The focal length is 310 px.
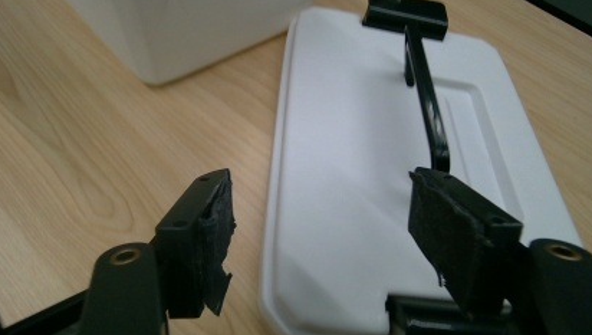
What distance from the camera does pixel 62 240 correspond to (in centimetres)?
15.6

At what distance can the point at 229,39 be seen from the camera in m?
0.224

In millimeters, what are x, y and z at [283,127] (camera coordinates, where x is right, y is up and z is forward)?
(-8, 25, 193)

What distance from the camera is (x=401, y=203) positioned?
6.84 inches

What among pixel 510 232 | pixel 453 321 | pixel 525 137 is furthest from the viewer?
pixel 525 137

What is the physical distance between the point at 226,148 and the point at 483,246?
16.0cm

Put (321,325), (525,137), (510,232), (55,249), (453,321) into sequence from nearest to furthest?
(510,232) < (453,321) < (321,325) < (55,249) < (525,137)

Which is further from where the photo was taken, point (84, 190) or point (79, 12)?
point (79, 12)

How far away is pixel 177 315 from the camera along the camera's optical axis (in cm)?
7.1

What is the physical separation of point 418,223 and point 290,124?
114mm

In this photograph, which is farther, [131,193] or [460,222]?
[131,193]

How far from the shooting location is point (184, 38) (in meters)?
0.197

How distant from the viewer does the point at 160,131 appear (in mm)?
197

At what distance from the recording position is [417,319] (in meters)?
0.111

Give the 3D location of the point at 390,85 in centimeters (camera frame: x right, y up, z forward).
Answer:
(6.7, 5.9, 22.4)

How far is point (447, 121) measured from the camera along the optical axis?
0.722ft

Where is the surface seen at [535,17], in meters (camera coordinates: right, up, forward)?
(0.282, 0.176, 0.366)

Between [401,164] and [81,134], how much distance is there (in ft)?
0.638

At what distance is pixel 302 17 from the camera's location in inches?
9.75

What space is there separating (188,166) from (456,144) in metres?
0.175

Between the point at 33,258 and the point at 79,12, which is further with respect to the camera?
the point at 79,12

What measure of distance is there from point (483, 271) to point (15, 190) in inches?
8.41

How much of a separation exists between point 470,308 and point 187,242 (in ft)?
0.211
